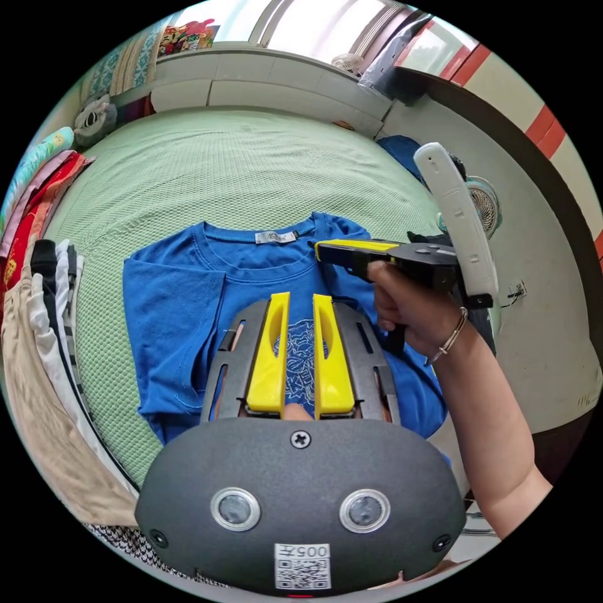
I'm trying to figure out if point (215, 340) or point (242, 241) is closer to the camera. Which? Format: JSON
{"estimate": "point (215, 340)"}
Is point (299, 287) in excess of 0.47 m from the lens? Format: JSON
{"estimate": false}
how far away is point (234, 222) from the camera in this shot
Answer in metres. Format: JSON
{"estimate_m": 0.291}
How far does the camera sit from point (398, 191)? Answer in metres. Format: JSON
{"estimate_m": 0.617}
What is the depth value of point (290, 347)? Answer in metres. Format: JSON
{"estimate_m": 0.246}
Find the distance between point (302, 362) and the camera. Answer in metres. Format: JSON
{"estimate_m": 0.245}
